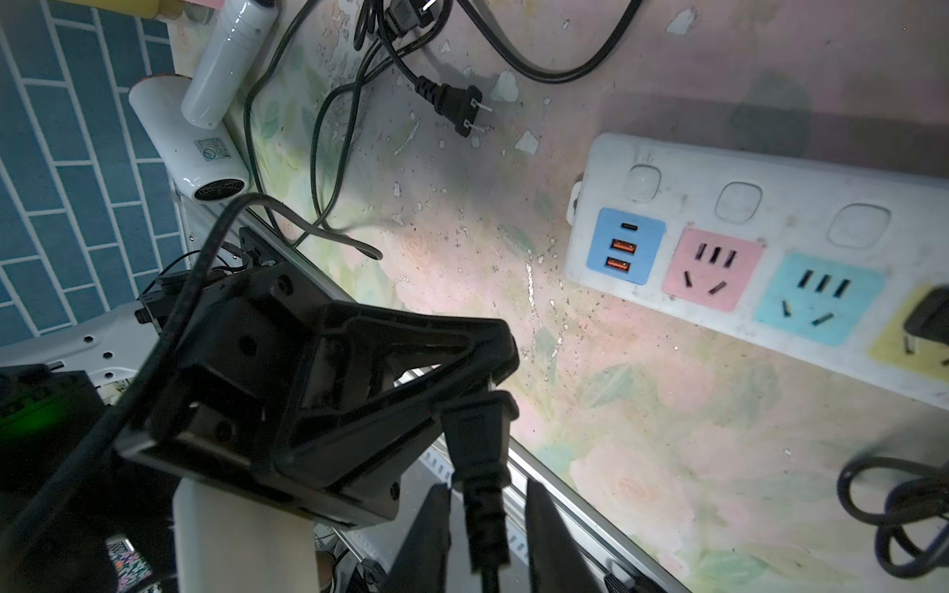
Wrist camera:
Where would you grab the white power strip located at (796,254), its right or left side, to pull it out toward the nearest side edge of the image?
right
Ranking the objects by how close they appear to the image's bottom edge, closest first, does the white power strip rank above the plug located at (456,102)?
yes
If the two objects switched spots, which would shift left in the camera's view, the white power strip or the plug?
the white power strip
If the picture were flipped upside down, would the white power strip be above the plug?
yes
